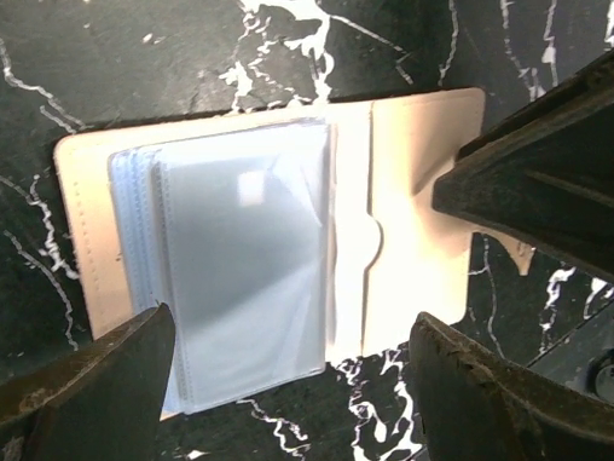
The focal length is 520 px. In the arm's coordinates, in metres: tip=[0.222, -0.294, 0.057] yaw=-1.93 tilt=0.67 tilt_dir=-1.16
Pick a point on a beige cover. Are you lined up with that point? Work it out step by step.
Beige cover: at (412, 282)
Going straight down, the gripper lands at: (233, 267)
Error right in the picture ≈ 0.081 m
Error up in the picture ≈ -0.026 m
Picture right, in the arm's axes = (cos(yaw), sin(yaw)) = (cos(-1.93), sin(-1.93)) = (-0.352, -0.936)
Picture up, in the arm's axes = (-sin(yaw), cos(yaw)) = (0.936, -0.352)
Move = error right × picture right + error up × picture up = 0.081 × (-0.352, -0.936) + (-0.026) × (0.936, -0.352) = (-0.053, -0.067) m
Target = tip + move = (0.222, -0.294) + (-0.053, -0.067) = (0.169, -0.361) m
Length of the move = √((-0.053)² + (-0.067)²) = 0.085 m
Lined up (within 0.02 m)? 0.085 ≥ 0.02, so no
